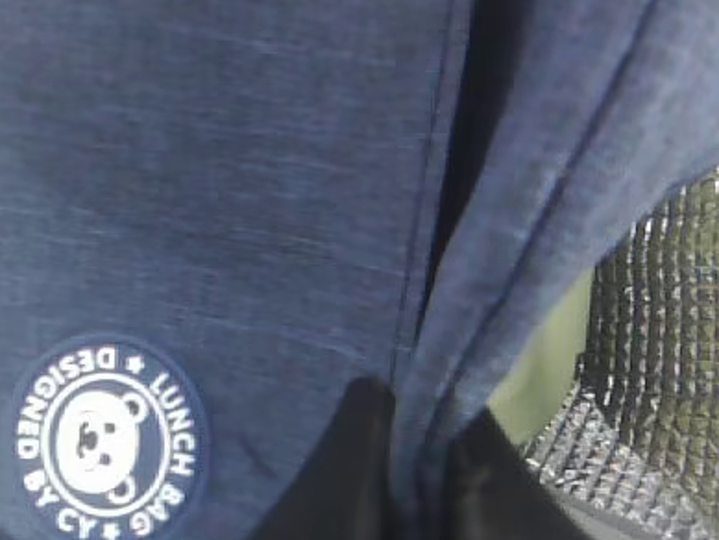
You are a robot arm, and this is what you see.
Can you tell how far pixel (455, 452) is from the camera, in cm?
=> Around 9.6 cm
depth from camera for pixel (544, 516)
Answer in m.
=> Around 0.087 m
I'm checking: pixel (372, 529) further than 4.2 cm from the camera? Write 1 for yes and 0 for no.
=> 1
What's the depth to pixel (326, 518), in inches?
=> Around 3.3 in
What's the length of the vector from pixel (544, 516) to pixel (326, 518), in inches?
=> Around 0.8 in
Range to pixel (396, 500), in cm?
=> Around 9.1 cm
